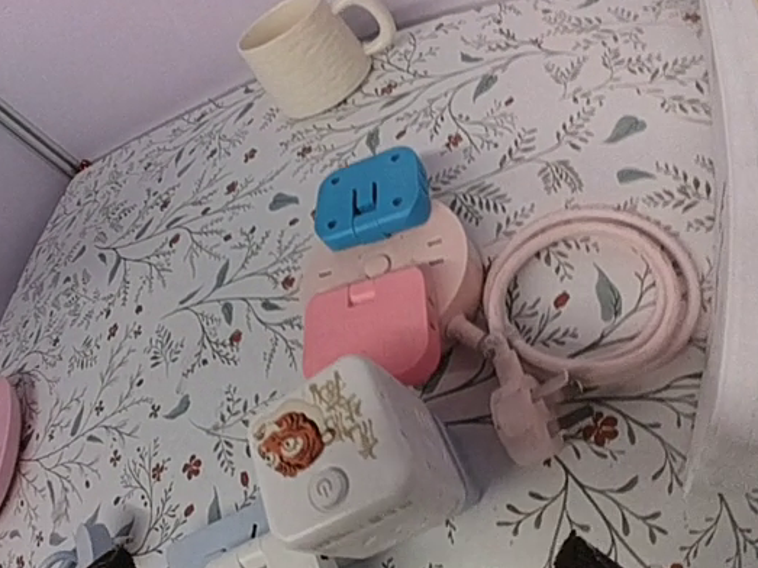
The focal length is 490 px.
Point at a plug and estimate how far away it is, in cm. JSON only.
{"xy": [374, 199], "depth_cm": 26.6}
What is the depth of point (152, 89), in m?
0.613
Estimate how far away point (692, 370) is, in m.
0.179
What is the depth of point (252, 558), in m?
0.201
